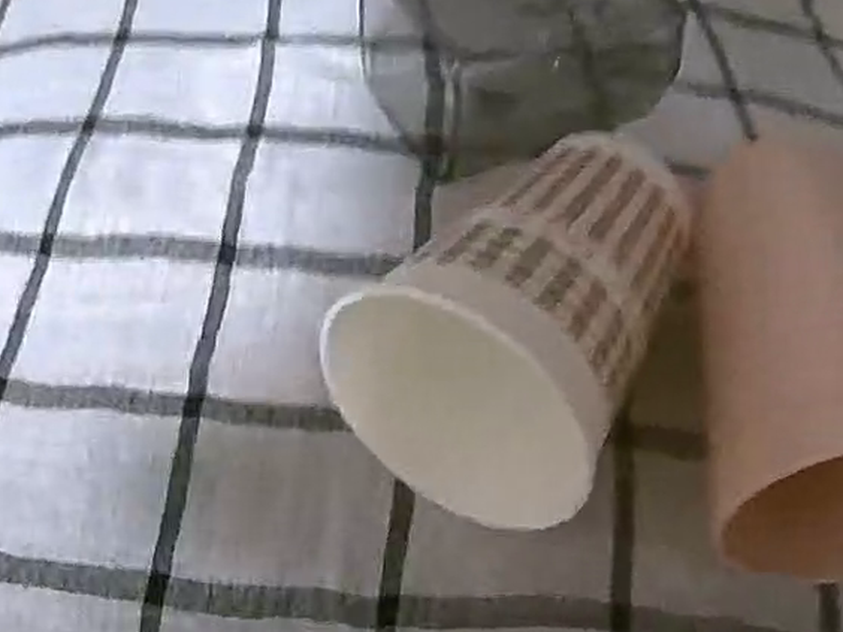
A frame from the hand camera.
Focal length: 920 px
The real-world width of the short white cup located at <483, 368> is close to 0.06 m.
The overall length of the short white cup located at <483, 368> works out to 0.10 m.
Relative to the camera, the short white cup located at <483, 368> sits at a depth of 0.19 m.
